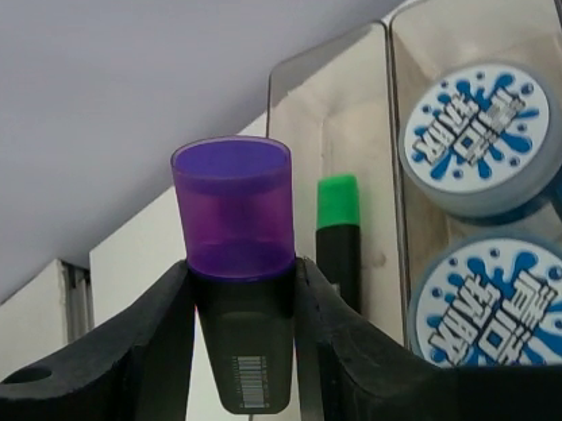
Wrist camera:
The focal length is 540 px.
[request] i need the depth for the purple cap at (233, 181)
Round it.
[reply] around 11 cm
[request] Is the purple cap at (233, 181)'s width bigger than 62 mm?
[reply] no
